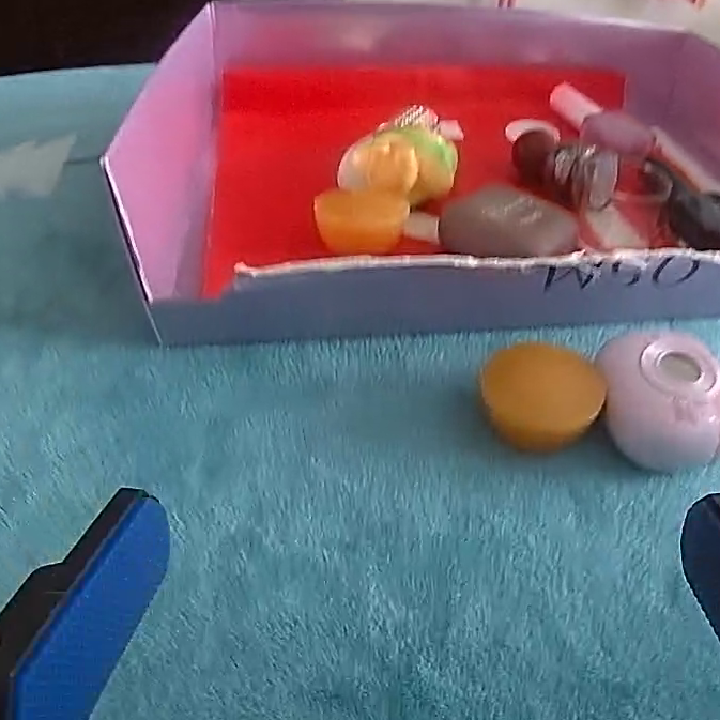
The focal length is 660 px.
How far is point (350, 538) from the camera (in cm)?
16.2
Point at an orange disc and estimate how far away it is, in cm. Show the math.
Position in the image: (544, 396)
Edge pixels: (478, 397), (606, 397)
Size in the image = 606 − 478 = 128 px
True size ≈ 3.8 cm
Distance from the camera = focal length × true size ÷ size in the image = 660 × 3.8 ÷ 128 = 19.6 cm
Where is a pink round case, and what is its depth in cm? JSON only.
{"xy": [668, 412], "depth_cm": 17.7}
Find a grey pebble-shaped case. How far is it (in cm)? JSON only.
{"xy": [506, 219], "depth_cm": 25.3}
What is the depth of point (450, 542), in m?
0.164
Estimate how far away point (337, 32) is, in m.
0.354
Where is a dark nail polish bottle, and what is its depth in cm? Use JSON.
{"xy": [710, 216], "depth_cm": 27.3}
